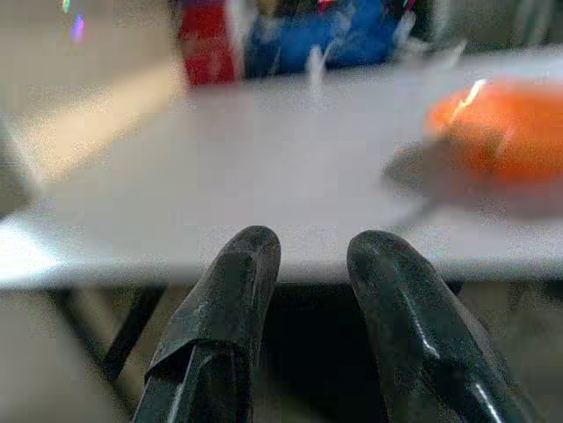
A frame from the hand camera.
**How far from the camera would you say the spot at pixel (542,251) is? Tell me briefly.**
About 24.9 cm from the camera.

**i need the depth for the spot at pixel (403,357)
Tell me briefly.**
I'd say 6.6 cm.

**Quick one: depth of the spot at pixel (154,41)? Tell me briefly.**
Looks like 82.5 cm.

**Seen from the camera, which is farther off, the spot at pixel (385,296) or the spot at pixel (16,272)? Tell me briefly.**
The spot at pixel (16,272) is farther.

